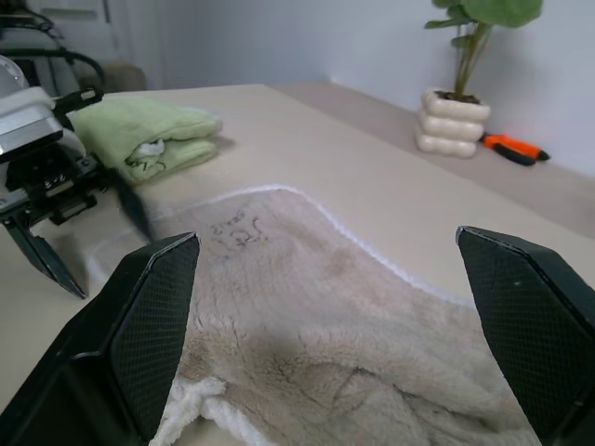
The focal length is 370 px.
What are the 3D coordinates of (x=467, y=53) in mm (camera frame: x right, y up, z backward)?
(242, 237, -507)

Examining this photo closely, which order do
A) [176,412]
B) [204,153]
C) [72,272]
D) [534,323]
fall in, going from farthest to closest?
[204,153]
[72,272]
[176,412]
[534,323]

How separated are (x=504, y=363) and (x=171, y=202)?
32.0 centimetres

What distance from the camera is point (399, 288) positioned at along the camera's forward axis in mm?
277

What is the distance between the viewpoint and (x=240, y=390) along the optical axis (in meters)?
0.17

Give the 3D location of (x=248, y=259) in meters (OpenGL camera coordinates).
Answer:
(-0.034, -0.028, -0.286)

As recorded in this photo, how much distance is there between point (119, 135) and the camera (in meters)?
0.36

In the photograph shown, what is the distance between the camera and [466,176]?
0.49m

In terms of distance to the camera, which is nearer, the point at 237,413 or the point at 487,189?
the point at 237,413

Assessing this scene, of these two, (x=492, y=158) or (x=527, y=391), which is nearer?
(x=527, y=391)

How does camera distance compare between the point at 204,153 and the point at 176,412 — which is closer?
the point at 176,412

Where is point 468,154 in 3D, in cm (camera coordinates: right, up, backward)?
(25.9, 10.2, -54.1)

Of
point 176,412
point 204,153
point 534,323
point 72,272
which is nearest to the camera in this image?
point 534,323

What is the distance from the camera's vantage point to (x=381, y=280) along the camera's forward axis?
0.28m

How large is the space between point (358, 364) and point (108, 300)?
117 millimetres

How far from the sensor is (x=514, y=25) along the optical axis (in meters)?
0.41

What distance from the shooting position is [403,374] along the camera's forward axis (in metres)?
0.16

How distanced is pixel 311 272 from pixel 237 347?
0.14 meters

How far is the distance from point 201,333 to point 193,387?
0.124 ft

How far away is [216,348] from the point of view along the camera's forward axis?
14.9cm

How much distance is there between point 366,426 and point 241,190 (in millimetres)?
266

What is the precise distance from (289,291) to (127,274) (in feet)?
0.64

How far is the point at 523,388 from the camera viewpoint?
7.3 centimetres
